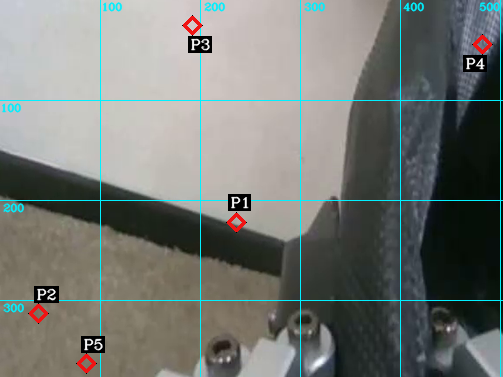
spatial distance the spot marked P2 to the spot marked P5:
71 millimetres.
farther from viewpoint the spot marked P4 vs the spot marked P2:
The spot marked P2.
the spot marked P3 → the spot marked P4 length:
371 millimetres.
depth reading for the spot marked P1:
608 millimetres.
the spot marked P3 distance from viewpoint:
464 millimetres.
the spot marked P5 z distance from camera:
502 millimetres.
